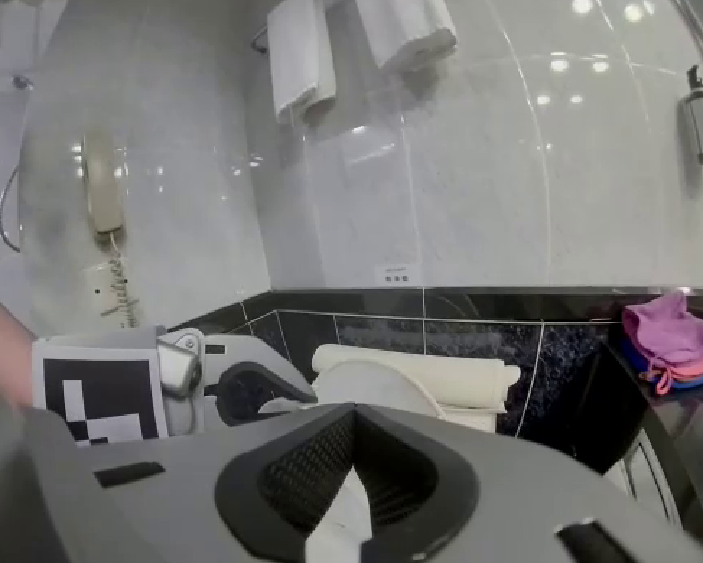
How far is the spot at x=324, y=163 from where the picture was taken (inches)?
17.9 in
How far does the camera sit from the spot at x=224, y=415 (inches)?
5.1 in
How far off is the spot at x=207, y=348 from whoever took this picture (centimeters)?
14.0 cm
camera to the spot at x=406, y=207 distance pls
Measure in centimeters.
39.2 cm
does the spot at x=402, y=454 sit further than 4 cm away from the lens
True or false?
true
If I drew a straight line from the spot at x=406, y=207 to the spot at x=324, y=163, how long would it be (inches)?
8.3 in
